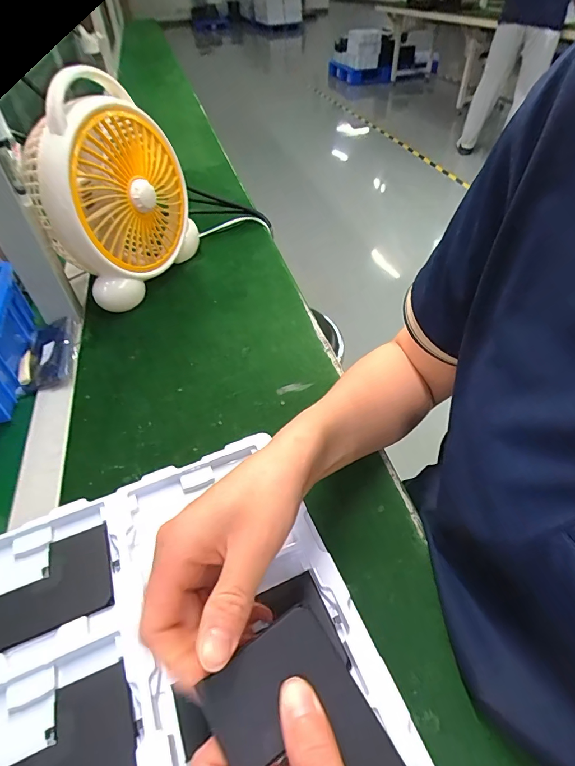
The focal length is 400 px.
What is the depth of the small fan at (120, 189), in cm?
54.9
